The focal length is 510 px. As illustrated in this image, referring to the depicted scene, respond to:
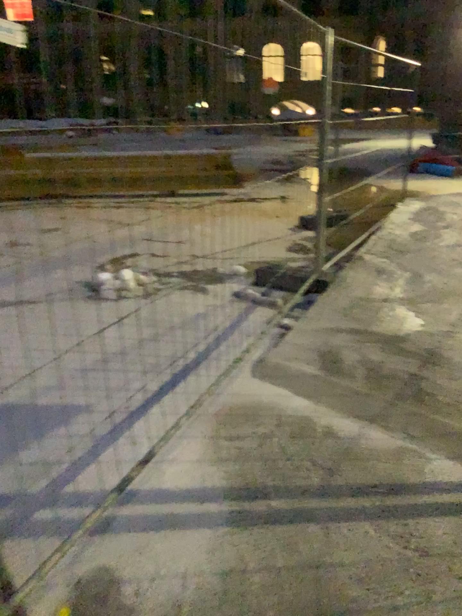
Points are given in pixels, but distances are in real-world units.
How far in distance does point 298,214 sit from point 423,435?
1820 millimetres

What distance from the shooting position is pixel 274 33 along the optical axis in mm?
2807

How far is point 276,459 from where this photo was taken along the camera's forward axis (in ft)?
7.20

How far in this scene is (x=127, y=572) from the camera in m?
1.65

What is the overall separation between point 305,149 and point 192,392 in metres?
1.89

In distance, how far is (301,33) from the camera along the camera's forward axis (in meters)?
3.25

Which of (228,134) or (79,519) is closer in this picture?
(79,519)

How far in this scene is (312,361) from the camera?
3.00m

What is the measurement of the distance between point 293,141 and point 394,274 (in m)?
1.58

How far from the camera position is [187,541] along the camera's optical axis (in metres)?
1.77

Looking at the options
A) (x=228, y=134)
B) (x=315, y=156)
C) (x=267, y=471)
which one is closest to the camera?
(x=267, y=471)

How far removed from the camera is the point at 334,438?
7.64ft

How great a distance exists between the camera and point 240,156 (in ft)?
8.38

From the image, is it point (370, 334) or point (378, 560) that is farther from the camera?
point (370, 334)

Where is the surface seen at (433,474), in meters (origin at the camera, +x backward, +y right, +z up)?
(-2.09, 0.83, -0.70)

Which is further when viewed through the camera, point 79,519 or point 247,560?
point 79,519

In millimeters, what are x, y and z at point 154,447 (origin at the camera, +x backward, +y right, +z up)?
(-2270, -337, -649)

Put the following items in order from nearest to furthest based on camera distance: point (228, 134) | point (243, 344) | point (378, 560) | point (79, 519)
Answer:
point (378, 560) → point (79, 519) → point (228, 134) → point (243, 344)

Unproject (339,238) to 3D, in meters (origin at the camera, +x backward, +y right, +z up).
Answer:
(-4.92, 1.05, 0.61)

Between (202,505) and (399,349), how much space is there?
167 centimetres

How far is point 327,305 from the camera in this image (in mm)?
3756

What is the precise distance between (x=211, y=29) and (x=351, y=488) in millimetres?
1921

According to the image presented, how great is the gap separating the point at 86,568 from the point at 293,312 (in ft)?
7.68
